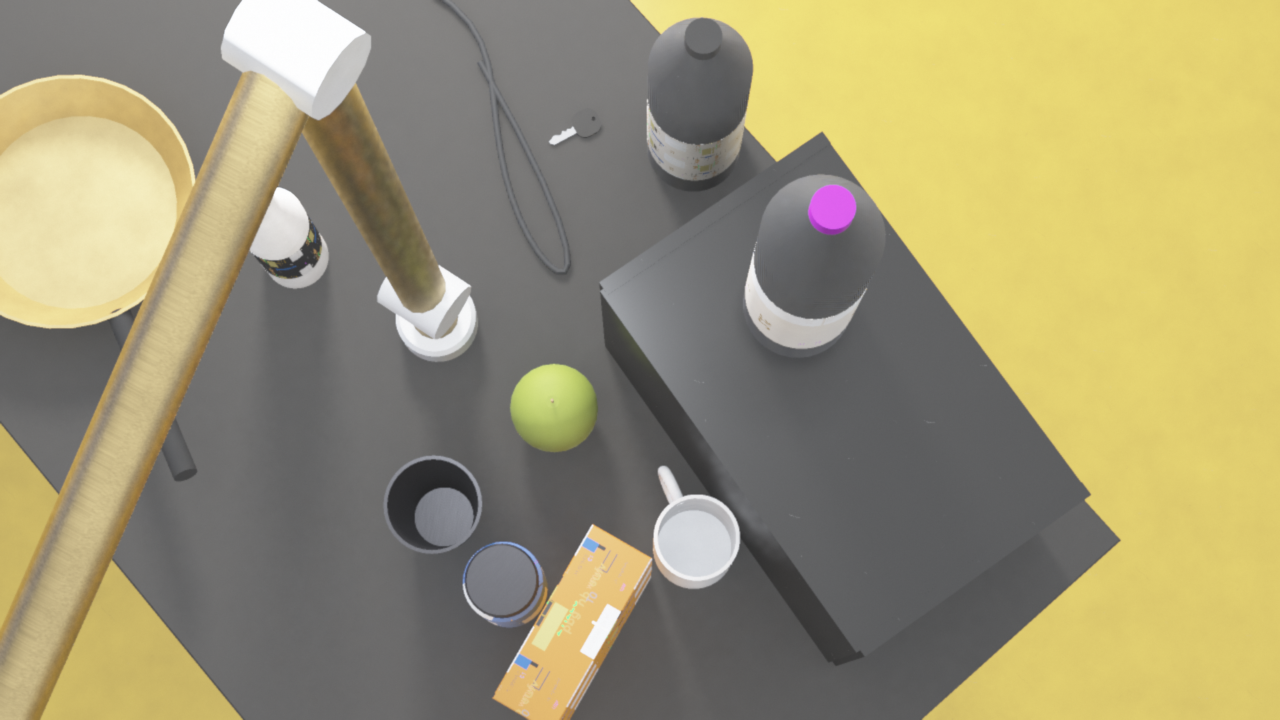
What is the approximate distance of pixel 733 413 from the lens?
162.8 centimetres

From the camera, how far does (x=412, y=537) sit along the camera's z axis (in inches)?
70.73

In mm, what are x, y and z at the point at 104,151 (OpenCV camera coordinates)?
(-505, -196, 1912)

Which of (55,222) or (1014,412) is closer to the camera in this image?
(1014,412)

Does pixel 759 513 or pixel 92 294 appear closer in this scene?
pixel 759 513

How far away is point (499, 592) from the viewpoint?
1.723m

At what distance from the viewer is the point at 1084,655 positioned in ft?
7.959

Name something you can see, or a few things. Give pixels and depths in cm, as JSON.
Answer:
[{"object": "box", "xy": [575, 628], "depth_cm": 163.0}]

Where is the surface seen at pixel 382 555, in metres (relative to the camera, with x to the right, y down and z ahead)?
(-0.234, 0.178, 1.848)

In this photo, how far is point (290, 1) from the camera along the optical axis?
3.593 feet

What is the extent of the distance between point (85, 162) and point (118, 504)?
2.698 feet

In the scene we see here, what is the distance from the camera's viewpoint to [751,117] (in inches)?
100.24

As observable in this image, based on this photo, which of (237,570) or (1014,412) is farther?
(237,570)

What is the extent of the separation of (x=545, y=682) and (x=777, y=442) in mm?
267

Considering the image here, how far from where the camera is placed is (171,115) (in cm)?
192.2

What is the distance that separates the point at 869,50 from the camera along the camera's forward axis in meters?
2.562

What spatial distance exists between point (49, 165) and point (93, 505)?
32.75 inches

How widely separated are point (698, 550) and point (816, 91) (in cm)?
88.9
